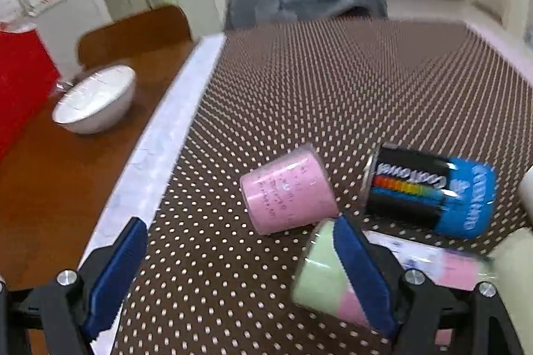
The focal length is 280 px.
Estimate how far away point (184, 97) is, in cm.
44.7
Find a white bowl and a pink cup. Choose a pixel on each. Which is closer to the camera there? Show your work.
White bowl: at (77, 110), depth ≈ 45.1 cm
Pink cup: at (288, 193), depth ≈ 20.2 cm
Comparison: 20.2 < 45.1
Closer to the camera: pink cup
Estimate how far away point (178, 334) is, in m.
0.188
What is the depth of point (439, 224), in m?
0.170
